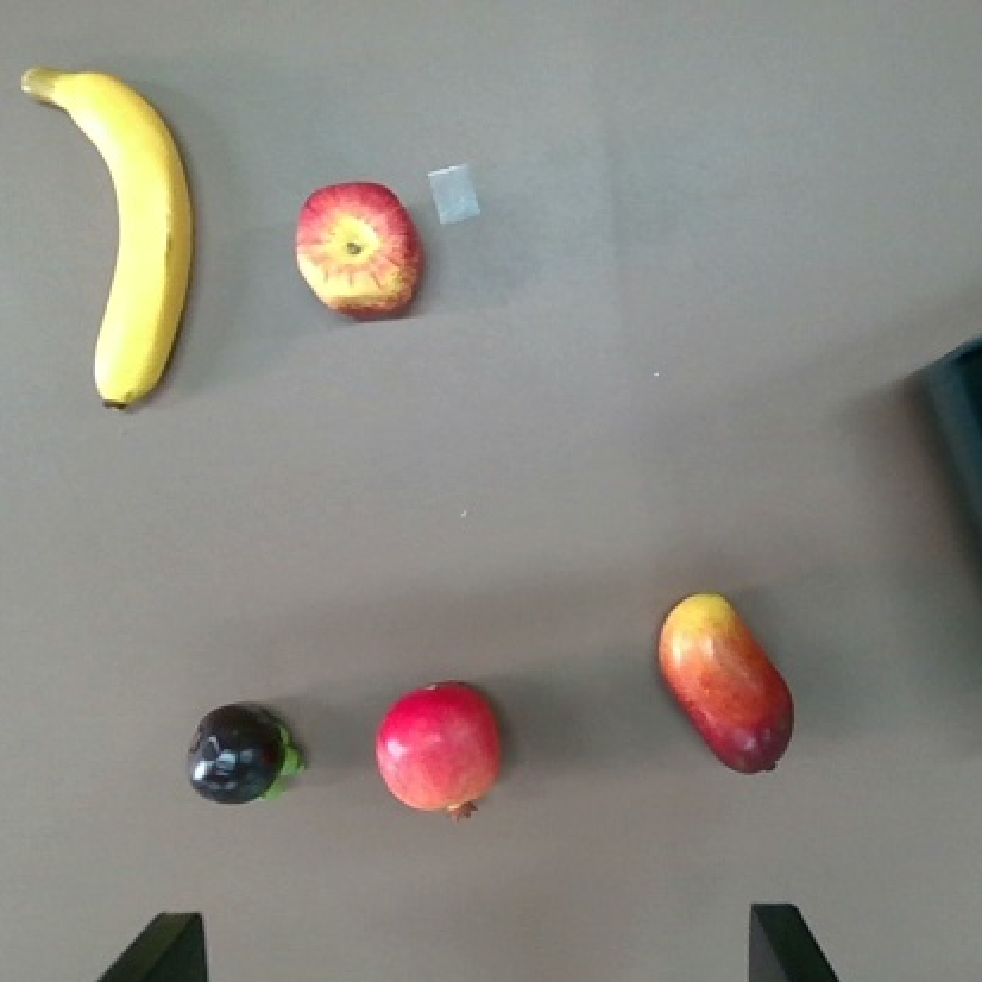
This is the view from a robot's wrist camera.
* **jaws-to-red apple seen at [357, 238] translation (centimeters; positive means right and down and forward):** (-9, -22, 35)
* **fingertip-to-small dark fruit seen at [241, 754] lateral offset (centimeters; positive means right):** -18
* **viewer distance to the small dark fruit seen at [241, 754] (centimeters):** 57
